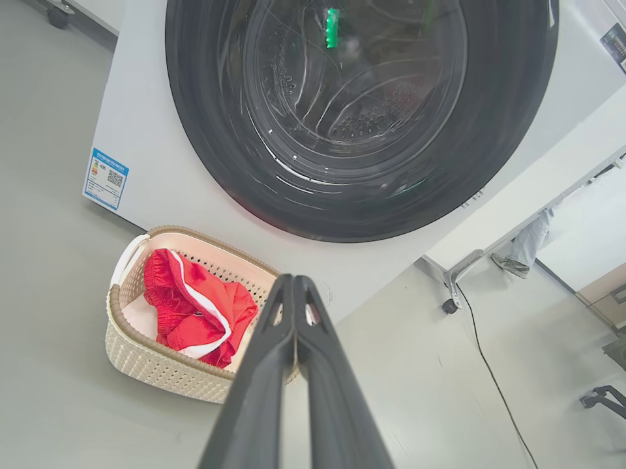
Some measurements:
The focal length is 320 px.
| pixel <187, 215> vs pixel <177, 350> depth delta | 10.3 cm. |
